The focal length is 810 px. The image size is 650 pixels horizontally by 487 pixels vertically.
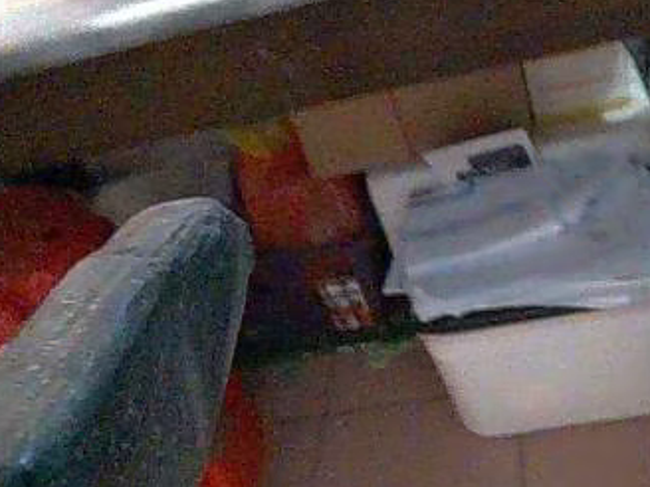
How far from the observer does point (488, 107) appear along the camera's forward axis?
0.987m

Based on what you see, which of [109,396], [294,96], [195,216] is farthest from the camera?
[294,96]

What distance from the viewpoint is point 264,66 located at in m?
0.485

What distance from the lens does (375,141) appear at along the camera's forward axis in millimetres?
1027

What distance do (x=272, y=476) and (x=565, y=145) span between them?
586 millimetres

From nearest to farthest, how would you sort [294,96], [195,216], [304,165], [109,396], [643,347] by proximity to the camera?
[109,396]
[195,216]
[294,96]
[643,347]
[304,165]

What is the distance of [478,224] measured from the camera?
36.54 inches

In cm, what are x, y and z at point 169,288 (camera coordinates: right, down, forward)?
(-1.5, 0.4, 8.1)

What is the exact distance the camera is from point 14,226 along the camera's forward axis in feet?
2.996

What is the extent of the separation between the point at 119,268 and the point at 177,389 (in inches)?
0.51

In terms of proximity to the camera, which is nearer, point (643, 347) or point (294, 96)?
point (294, 96)

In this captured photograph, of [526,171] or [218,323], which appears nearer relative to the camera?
[218,323]

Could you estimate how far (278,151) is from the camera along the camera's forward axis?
111.2 cm

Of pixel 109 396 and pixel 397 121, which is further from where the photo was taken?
pixel 397 121

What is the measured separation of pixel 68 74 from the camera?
51.4 cm

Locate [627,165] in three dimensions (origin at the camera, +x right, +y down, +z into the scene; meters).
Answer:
(0.361, -0.094, 0.919)

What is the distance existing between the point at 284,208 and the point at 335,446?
0.332m

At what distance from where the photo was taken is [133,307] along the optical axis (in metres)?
0.075

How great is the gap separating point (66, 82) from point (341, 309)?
2.515 feet

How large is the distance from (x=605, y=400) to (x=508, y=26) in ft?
2.072

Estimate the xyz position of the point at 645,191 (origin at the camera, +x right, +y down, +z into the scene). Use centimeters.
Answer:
(37.0, -6.1, 88.8)

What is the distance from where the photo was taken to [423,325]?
89.6cm

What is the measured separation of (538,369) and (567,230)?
0.167m
